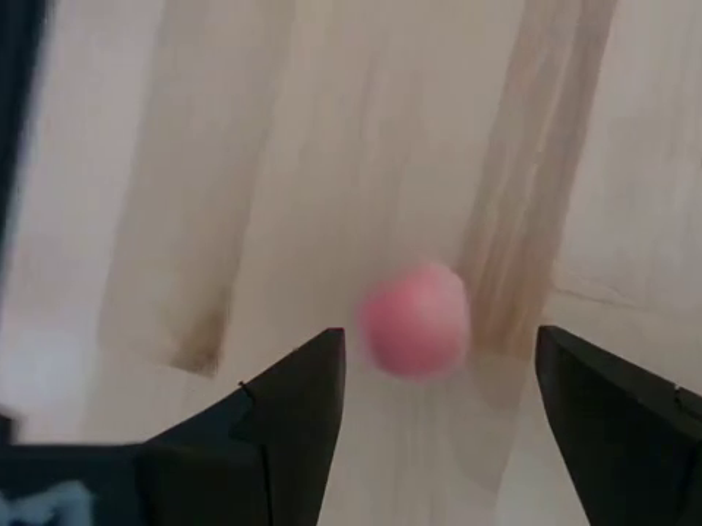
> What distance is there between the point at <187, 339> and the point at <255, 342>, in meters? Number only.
0.024
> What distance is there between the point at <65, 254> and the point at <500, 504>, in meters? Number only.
0.167
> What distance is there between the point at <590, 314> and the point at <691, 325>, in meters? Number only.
0.026
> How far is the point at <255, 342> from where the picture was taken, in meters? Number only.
0.154
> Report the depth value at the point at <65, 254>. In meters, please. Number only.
0.176
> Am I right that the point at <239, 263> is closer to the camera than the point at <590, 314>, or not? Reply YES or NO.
NO.
